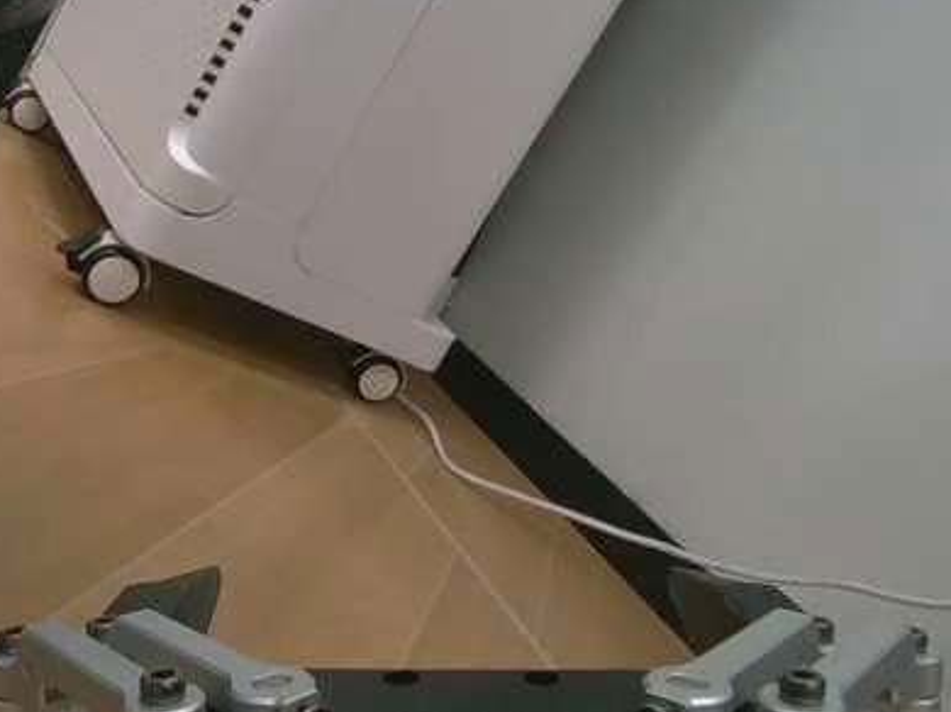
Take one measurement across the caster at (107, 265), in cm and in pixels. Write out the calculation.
Actual size ~ 6.0 cm
Edges: (87, 235), (130, 300)
Size in pixels = sqrt((130 - 87)**2 + (300 - 235)**2) = 78 px
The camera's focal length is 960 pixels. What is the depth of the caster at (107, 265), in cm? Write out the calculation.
Distance from the camera = focal length * actual size / size in pixels = 960 * 6.0 / 78 = 73.8 cm
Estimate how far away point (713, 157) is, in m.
0.965
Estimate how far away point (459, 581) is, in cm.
68.1
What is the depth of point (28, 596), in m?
0.409
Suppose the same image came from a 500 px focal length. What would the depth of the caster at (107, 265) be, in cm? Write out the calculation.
Distance from the camera = focal length * actual size / size in pixels = 500 * 6.0 / 78 = 38.5 cm
